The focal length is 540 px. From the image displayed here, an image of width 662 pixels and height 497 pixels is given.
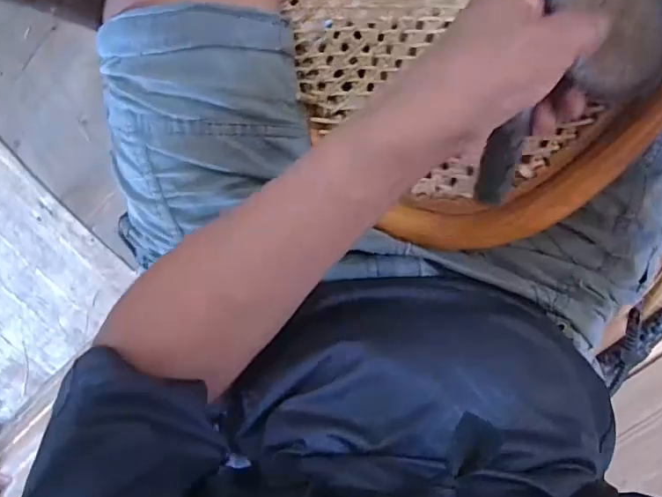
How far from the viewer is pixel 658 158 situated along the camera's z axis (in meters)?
0.308

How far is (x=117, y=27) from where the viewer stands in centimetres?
32.5

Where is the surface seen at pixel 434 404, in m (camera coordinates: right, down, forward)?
(0.050, 0.082, 0.270)

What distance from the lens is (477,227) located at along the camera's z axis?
0.335 metres

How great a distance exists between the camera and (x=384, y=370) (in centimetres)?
27.7

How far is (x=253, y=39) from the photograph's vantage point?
0.334m

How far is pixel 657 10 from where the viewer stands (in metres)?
0.240

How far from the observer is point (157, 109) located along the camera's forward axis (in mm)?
336

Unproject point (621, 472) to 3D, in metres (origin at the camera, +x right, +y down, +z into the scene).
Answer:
(0.341, 0.297, 0.566)

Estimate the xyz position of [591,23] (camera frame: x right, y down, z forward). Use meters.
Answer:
(0.122, -0.106, 0.219)

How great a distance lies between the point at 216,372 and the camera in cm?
28.4

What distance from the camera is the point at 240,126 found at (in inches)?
13.53
